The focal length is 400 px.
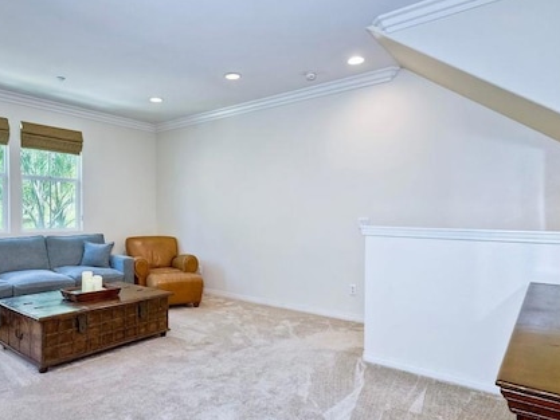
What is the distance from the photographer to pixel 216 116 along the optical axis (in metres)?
5.67

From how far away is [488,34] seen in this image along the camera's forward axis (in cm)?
297

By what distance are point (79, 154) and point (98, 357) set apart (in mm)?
3325

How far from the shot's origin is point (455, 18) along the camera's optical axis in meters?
3.06

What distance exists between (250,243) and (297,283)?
0.87m

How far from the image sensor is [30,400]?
88.2 inches

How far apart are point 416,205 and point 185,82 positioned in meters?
2.79

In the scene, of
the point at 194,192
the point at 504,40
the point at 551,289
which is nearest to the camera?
the point at 551,289

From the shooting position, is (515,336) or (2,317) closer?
(515,336)

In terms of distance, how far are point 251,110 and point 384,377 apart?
3.66m

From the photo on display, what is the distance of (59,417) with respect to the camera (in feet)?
6.80

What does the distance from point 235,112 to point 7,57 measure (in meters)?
2.80

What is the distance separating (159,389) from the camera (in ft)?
8.22

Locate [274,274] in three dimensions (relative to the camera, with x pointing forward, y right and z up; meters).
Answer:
(5.12, -0.09, -0.84)

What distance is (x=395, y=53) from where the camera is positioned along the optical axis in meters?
3.73

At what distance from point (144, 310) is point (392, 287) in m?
2.13

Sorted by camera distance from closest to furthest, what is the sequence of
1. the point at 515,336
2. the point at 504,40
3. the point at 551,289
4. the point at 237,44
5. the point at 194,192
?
1. the point at 515,336
2. the point at 551,289
3. the point at 504,40
4. the point at 237,44
5. the point at 194,192

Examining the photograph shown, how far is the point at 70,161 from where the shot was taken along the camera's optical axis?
525cm

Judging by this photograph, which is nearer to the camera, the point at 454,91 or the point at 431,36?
the point at 431,36

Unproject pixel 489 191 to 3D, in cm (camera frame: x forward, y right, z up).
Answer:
(387, 183, 16)

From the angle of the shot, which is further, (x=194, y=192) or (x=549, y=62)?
(x=194, y=192)

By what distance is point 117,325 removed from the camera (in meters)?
3.20

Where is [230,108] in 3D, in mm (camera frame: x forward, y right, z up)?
(5473, -709, 1401)
